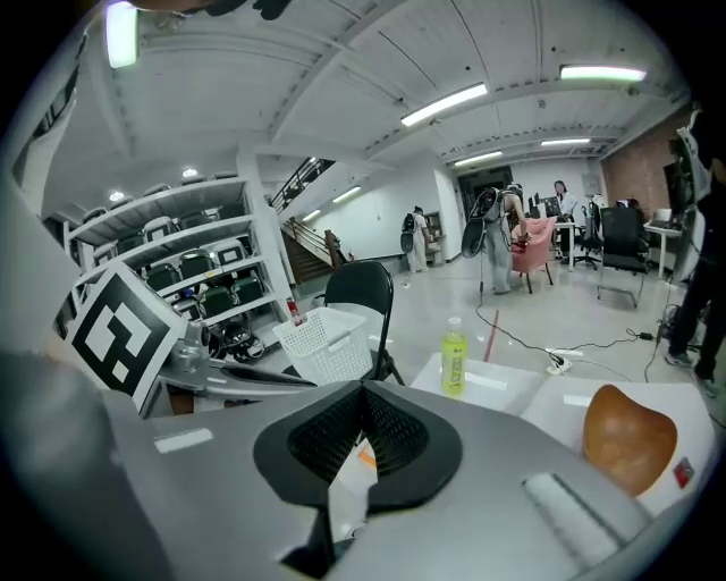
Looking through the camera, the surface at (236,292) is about 143.2 cm away.
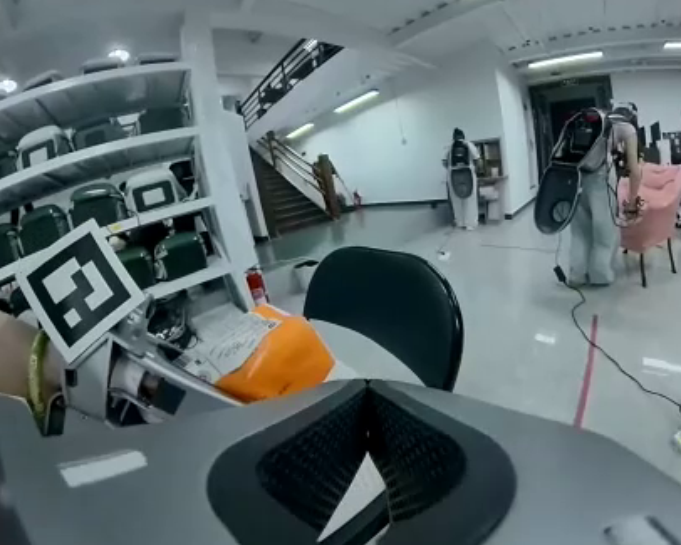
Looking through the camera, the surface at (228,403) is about 17.1 cm away.
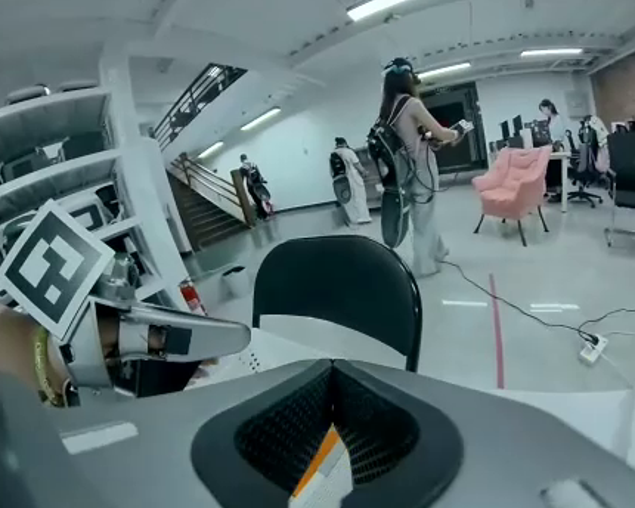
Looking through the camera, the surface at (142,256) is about 163.6 cm away.
